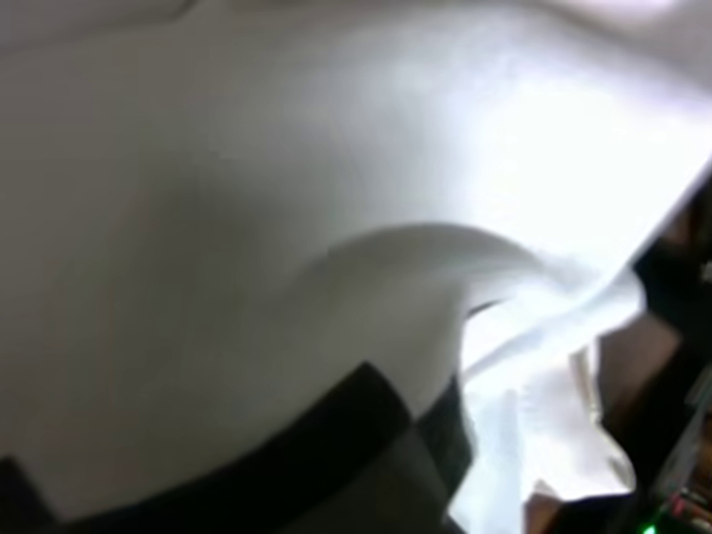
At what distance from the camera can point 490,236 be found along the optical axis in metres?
0.148

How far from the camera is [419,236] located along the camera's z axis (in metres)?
0.141

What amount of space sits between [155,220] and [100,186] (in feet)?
0.042

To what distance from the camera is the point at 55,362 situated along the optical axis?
0.093m

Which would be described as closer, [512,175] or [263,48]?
[263,48]

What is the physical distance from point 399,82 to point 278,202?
0.150ft

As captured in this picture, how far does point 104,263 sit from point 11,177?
2.3cm

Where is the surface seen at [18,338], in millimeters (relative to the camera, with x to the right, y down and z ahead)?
(-65, 14, 89)

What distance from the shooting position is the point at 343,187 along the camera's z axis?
0.421 feet

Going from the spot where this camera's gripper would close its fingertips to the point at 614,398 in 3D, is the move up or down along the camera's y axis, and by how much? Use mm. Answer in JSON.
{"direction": "down", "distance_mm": 51}

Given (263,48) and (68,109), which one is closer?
(68,109)

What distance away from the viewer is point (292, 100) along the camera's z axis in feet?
0.377

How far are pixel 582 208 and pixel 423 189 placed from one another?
0.046 m

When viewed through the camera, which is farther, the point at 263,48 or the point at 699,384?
the point at 699,384

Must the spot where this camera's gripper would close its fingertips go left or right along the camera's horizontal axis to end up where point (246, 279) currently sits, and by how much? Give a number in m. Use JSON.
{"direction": "left", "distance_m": 0.021}

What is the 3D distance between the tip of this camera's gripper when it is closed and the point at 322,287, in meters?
0.042

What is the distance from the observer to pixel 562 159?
0.448 feet

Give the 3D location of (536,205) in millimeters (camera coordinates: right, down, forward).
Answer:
(53, -18, 144)

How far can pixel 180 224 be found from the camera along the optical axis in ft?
0.342

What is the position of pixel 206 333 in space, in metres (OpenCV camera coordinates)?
(-0.034, 0.015, 0.110)

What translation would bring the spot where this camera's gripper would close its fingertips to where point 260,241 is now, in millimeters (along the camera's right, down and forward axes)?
(-18, -40, 22)

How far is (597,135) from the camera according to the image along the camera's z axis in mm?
131

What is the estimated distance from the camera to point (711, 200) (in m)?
0.121

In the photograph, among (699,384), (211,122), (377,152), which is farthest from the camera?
(699,384)

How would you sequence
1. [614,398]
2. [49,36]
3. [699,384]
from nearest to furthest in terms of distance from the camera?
[49,36], [614,398], [699,384]

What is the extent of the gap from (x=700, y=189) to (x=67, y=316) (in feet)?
0.493
